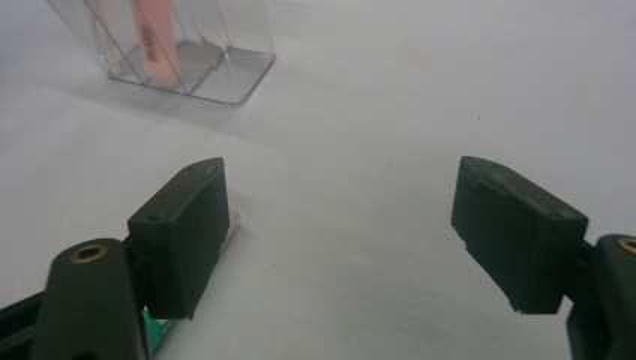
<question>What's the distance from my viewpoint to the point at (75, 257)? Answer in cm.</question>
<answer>6.5 centimeters.</answer>
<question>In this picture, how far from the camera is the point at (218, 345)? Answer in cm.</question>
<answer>13.8 centimeters.</answer>
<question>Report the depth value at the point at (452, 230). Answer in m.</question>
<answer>0.156 meters.</answer>
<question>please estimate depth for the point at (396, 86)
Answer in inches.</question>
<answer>8.5 inches.</answer>
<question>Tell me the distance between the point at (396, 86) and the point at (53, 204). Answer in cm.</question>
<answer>22.2 centimeters.</answer>
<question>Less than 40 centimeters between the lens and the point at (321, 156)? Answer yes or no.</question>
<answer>Yes.</answer>
